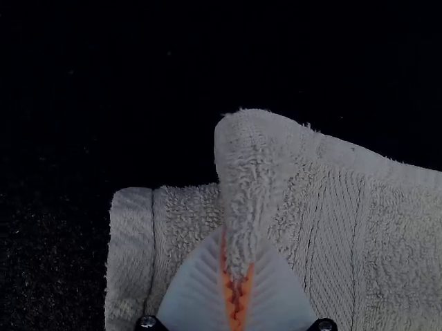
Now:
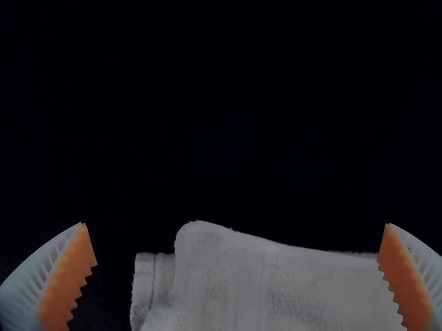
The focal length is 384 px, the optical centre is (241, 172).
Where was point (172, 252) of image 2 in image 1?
[186, 189]
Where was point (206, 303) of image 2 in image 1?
[275, 299]
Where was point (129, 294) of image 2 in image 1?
[106, 276]
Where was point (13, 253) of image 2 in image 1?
out of view
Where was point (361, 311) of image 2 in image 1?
out of view
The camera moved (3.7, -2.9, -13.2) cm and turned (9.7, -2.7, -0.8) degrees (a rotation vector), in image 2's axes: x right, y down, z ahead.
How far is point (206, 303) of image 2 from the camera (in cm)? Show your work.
In image 1: (275, 299)
Lens distortion: too large to triangulate
Depth by eye: about 23.1 cm
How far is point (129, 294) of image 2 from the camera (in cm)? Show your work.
In image 1: (106, 276)
Lens distortion: too large to triangulate
Depth by eye: about 25.9 cm
